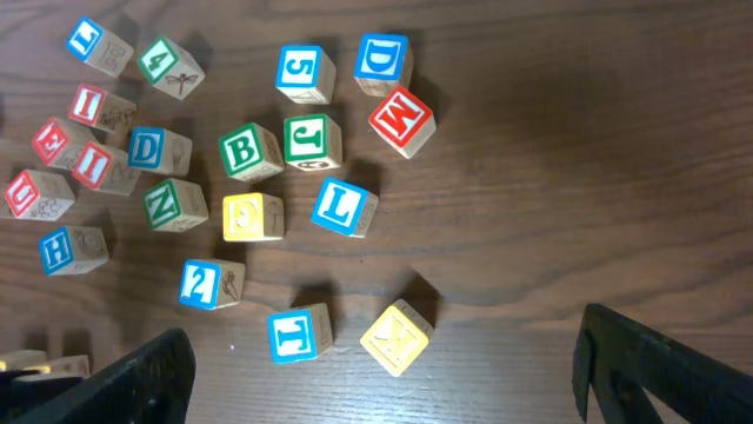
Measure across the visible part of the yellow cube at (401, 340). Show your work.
Actual size ≈ 3.0 cm
Endpoints: (377, 318), (417, 355)
Size in pixels = √((417 − 377)² + (355 − 318)²) = 54 px
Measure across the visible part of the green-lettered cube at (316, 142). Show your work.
Actual size ≈ 3.8 cm
Endpoints: (285, 142), (341, 142)
Size in pixels = 341 − 285 = 56 px
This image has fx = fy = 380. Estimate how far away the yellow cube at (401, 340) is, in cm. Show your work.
Distance from the camera = focal length × actual size / size in pixels = 380 × 3.0 / 54 = 21.1 cm
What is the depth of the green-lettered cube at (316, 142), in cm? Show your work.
Distance from the camera = focal length × actual size / size in pixels = 380 × 3.8 / 56 = 25.8 cm
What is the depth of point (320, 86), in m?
0.257
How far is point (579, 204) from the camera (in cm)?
23.2
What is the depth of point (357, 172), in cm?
26.9
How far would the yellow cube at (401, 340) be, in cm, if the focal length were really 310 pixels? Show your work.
Distance from the camera = focal length × actual size / size in pixels = 310 × 3.0 / 54 = 17.2 cm
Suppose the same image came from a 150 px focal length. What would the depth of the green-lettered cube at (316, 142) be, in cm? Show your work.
Distance from the camera = focal length × actual size / size in pixels = 150 × 3.8 / 56 = 10.2 cm
